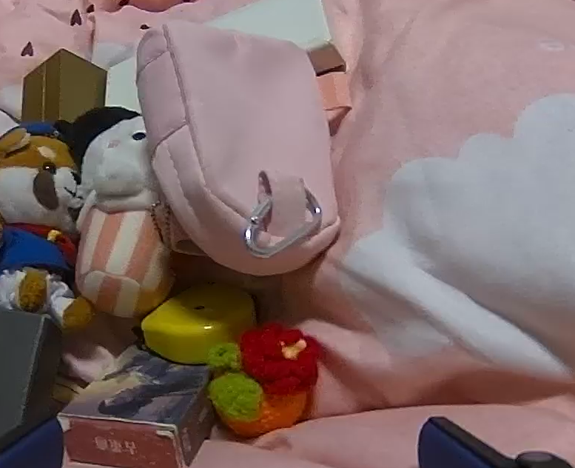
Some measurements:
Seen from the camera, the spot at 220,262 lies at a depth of 22.6 cm.
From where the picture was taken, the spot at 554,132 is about 19.0 cm away.
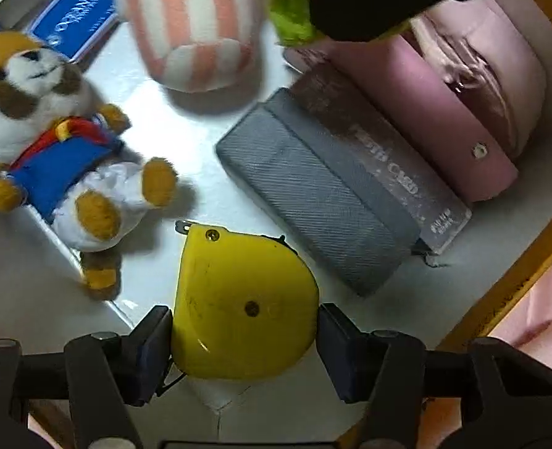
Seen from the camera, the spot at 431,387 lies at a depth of 9.2 cm.
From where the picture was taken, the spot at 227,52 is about 17.1 cm away.
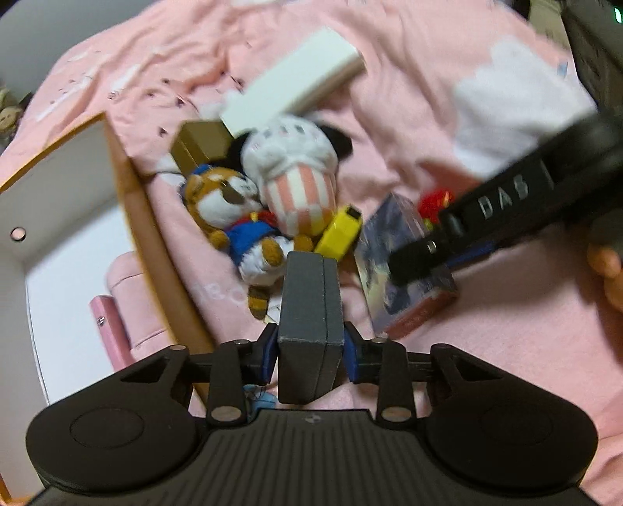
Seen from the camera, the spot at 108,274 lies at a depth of 16.0 cm.
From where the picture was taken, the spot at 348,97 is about 25.9 cm away.
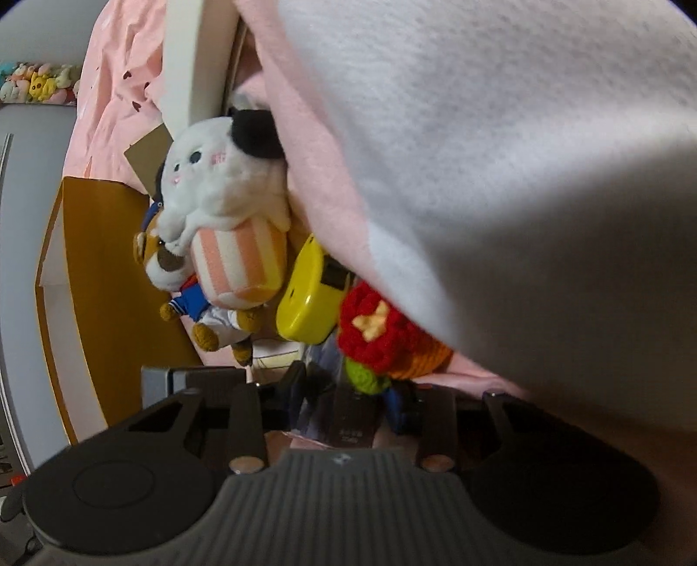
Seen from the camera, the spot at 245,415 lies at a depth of 7.6 cm.
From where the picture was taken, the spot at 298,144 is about 8.6 cm away.
